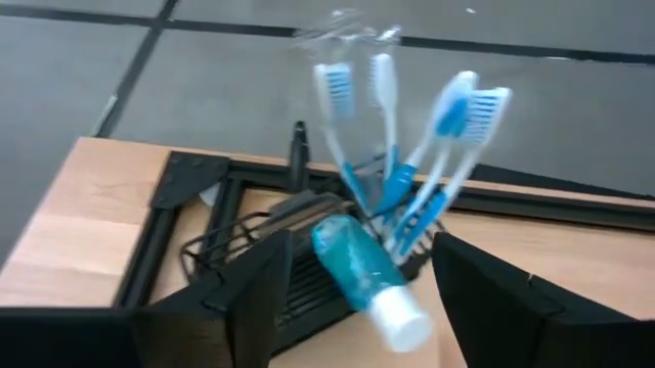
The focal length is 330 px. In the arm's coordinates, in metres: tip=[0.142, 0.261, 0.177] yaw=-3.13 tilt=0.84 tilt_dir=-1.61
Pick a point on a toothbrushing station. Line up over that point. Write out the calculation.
Toothbrushing station: pixel (306, 281)
Spot straight below the gripper: (332, 314)
Gap right in the picture ≈ -0.022 m
Gap up in the picture ≈ 0.023 m
Picture right, in the arm's axes = (cos(yaw), sin(yaw)) = (cos(-3.13), sin(-3.13)) = (-1.000, -0.012)
Picture up, in the arm's axes = (-sin(yaw), cos(yaw)) = (0.012, -1.000)
Move = gap right × picture right + gap up × picture up = -0.022 × (-1.000, -0.012) + 0.023 × (0.012, -1.000) = (0.022, -0.023) m
Goal = tip + move = (0.142, 0.261) + (0.022, -0.023) = (0.164, 0.238) m
Length of the move = √(0.022² + (-0.023)²) = 0.032 m
Lined up already (within 0.02 m)? 0.032 ≥ 0.02, so no
